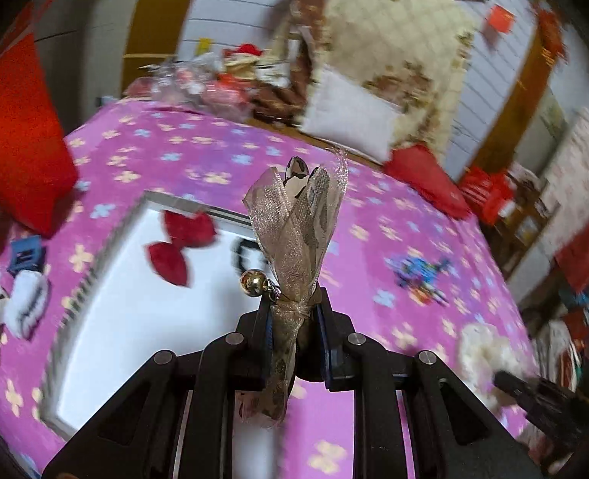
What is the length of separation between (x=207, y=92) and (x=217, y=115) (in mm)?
122

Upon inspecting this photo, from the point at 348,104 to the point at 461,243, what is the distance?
701mm

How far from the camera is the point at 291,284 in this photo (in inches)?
3.80

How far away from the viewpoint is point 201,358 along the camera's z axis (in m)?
0.063

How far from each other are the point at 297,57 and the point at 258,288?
950mm

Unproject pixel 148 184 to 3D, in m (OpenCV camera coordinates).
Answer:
(-0.252, -0.096, 0.343)

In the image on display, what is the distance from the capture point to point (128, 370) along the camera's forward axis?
161mm

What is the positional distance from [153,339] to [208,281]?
0.100 metres

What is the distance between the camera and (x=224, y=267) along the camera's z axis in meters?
0.290

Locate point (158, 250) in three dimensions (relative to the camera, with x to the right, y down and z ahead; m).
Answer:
(-0.160, 0.013, 0.245)

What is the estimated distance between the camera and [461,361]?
30.3 cm

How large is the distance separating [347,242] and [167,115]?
1.990 ft

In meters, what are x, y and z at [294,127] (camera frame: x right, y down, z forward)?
(0.002, -0.440, 0.856)

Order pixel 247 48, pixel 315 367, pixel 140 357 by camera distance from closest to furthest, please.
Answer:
pixel 315 367 → pixel 140 357 → pixel 247 48

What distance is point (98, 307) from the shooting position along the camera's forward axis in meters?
0.186

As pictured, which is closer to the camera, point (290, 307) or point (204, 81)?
point (290, 307)

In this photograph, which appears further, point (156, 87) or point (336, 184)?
point (156, 87)

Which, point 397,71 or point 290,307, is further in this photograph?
point 397,71

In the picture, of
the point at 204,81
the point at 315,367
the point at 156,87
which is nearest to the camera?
the point at 315,367

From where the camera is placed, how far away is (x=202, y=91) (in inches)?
26.97

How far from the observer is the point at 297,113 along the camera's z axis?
32.47 inches

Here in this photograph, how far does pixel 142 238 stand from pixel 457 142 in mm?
1565

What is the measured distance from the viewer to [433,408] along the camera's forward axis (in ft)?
0.137
